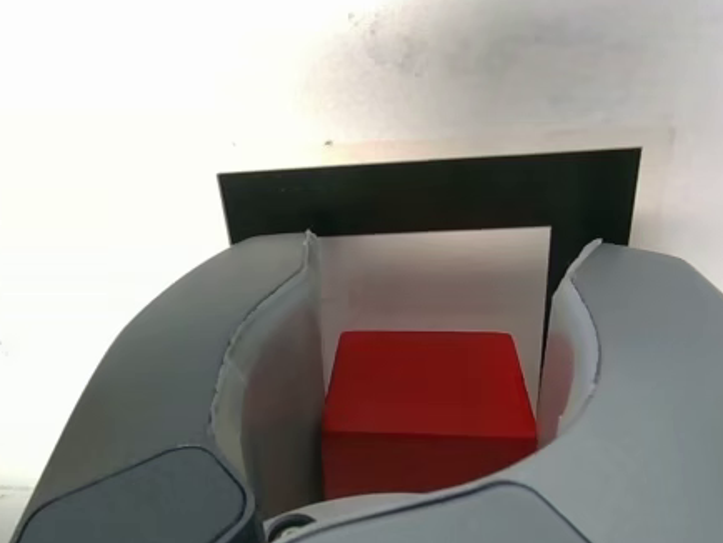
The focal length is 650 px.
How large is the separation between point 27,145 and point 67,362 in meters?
0.067

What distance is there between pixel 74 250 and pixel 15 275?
0.070ft

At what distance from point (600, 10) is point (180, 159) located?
0.097m

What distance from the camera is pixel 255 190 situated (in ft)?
0.522

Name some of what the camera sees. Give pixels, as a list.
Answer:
- red cube (425, 388)

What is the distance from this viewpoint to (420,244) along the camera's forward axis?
0.163 m

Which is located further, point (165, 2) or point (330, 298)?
point (330, 298)

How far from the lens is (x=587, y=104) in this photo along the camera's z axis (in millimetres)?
144

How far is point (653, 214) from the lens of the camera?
15.5cm

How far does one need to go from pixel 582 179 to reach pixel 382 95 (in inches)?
1.94

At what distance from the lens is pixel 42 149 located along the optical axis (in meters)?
0.158

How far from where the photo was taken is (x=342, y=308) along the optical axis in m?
0.173

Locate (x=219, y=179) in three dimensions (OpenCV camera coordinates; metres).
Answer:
(-0.035, -0.023, 0.158)

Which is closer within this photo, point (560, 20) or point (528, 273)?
point (560, 20)

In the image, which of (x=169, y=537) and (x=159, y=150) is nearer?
(x=169, y=537)

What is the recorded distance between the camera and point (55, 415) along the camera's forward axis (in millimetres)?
200

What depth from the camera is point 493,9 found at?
5.39 inches

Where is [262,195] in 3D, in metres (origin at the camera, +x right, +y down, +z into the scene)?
(-0.024, -0.018, 0.159)
